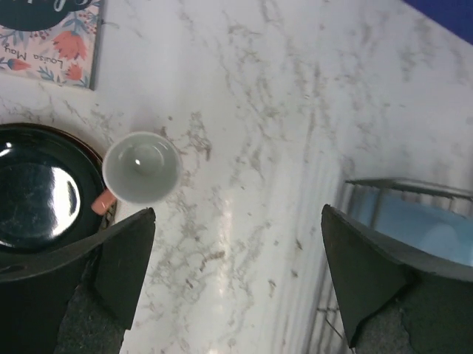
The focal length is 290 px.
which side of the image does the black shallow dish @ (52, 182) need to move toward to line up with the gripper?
right
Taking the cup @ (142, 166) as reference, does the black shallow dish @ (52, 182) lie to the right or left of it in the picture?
left
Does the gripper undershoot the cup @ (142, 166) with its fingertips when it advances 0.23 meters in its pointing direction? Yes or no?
no
